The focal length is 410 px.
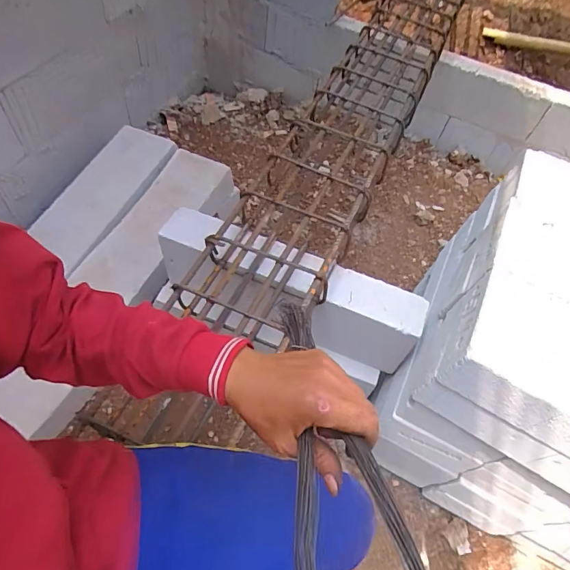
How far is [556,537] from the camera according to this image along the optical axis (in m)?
0.831

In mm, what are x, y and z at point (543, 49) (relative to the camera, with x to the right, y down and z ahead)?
(1040, -944, 1621)

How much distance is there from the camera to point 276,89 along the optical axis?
1.866m

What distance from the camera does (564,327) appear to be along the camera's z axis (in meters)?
0.611

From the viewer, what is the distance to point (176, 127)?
1782 millimetres

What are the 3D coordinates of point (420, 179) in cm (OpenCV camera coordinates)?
(54.5, -42.2, 162.8)

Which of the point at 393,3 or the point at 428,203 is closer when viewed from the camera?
the point at 393,3

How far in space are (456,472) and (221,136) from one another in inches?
57.02

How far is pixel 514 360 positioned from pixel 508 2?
1704 millimetres

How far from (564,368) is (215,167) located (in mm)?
1077

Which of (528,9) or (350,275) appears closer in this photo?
(350,275)

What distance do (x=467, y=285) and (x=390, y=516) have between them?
573mm

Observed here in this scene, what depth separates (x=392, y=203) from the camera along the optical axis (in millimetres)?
1574

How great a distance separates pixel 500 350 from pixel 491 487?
1.373 ft

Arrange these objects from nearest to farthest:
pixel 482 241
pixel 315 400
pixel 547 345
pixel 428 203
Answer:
pixel 315 400 → pixel 547 345 → pixel 482 241 → pixel 428 203

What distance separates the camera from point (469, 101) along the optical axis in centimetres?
150.7

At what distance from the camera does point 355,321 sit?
0.833 metres

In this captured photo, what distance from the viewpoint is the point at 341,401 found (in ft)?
1.023

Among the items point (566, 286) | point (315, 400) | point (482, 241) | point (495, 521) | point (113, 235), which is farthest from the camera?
point (113, 235)

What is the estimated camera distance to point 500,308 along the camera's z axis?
615 mm

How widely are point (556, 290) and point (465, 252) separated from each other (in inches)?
10.53

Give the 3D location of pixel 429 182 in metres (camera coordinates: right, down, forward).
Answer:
(0.585, -0.409, 1.631)

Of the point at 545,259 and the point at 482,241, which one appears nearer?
the point at 545,259
